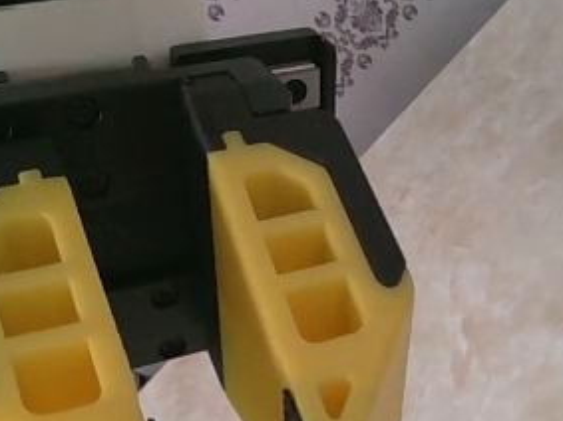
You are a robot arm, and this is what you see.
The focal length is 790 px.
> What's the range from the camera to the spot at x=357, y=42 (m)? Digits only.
0.74
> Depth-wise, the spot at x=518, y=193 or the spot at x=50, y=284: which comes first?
spot at x=50, y=284
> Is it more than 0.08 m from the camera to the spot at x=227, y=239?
yes
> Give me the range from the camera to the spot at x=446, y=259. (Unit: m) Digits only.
0.53
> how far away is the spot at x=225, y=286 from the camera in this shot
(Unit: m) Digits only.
0.14
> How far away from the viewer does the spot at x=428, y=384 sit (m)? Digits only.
0.46
